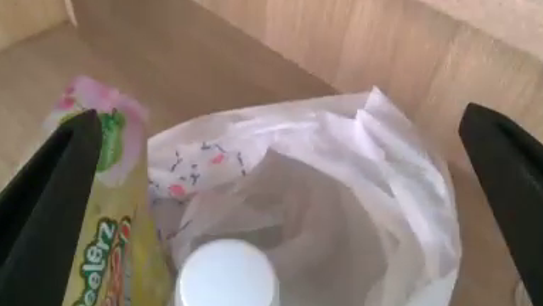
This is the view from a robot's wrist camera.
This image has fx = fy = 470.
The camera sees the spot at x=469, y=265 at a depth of 0.37 metres.
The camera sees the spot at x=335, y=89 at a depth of 0.45 metres.
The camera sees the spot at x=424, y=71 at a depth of 0.39 metres.
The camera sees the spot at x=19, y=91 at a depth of 0.42 metres.
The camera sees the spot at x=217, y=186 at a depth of 0.36 metres.
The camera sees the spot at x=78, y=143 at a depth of 0.10 metres.
